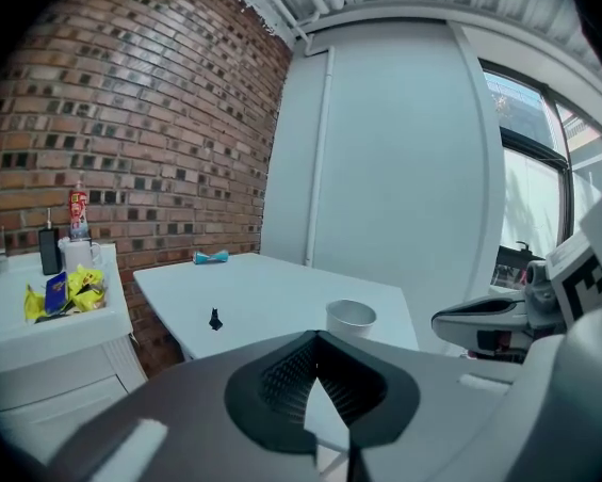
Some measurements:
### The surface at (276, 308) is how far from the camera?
Looks like 35.5 cm.

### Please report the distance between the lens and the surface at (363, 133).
About 78.0 cm.

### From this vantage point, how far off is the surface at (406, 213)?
Estimated at 70.3 cm.

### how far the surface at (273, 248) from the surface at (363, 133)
Close to 91.5 cm.

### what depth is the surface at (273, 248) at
Maybe 110.6 cm.

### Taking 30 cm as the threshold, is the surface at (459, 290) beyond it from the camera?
Yep

